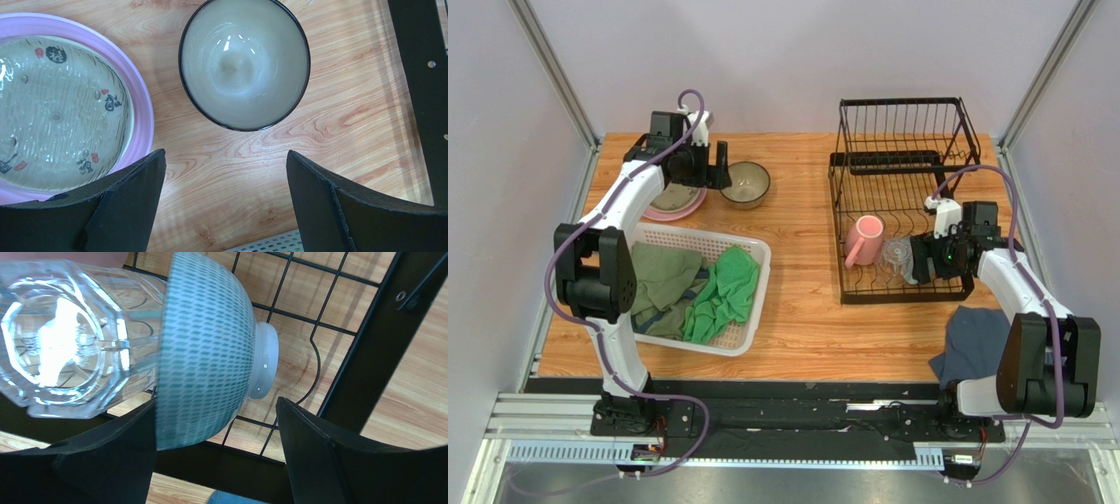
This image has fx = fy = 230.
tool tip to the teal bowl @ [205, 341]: 6.2 cm
